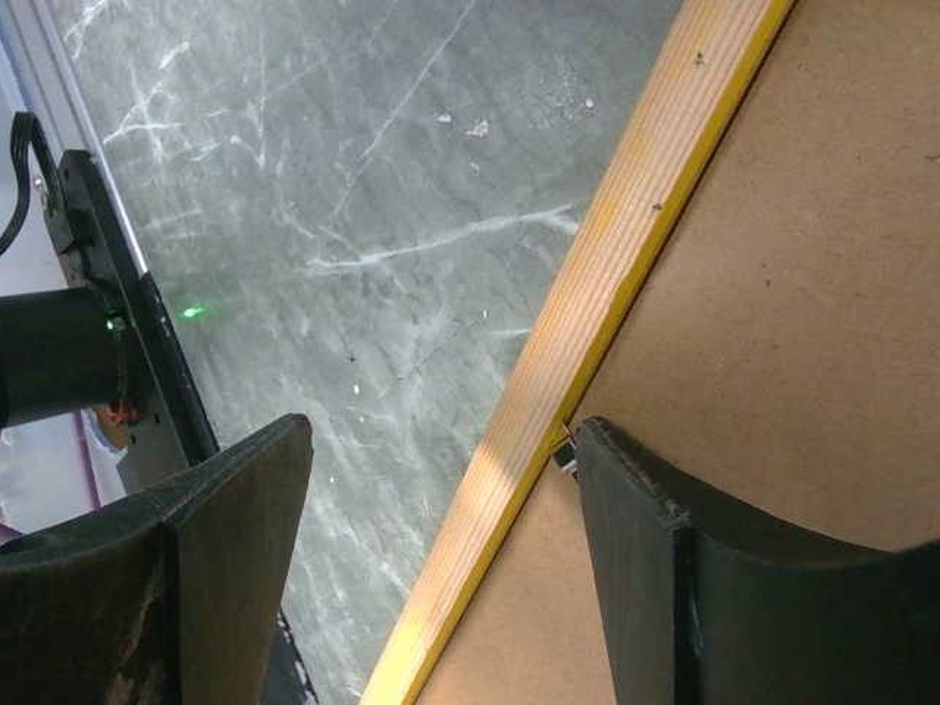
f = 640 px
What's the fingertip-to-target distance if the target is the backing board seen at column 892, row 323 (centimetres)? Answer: 9.2
